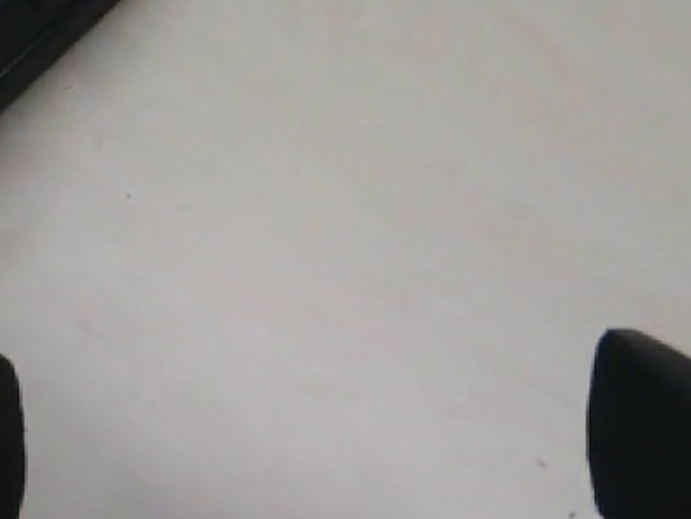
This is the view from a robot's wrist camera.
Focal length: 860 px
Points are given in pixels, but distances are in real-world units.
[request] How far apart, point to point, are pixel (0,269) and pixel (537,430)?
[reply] 20.9 cm
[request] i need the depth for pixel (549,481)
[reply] 32.6 cm
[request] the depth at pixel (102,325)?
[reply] 32.0 cm
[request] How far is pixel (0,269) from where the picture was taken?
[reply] 32.0 cm
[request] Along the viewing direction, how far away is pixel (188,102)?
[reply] 34.7 cm
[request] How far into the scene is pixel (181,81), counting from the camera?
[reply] 34.9 cm
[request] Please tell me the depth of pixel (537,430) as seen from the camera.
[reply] 33.0 cm
